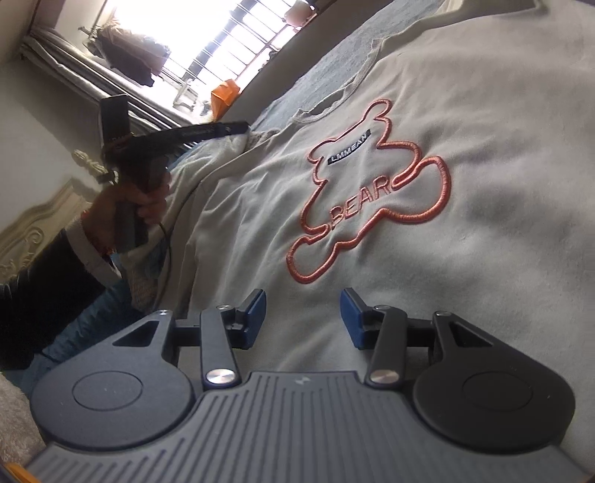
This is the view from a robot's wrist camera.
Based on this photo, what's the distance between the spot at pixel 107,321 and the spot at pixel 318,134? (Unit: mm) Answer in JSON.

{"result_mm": 667}

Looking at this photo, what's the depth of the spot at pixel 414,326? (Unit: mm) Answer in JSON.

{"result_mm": 84}

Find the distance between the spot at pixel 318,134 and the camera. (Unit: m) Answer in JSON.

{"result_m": 0.343}

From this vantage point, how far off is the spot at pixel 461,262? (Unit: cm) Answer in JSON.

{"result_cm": 10.2}

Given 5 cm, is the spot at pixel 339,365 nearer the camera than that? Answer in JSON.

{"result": false}

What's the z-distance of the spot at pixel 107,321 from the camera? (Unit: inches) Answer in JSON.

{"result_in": 22.1}

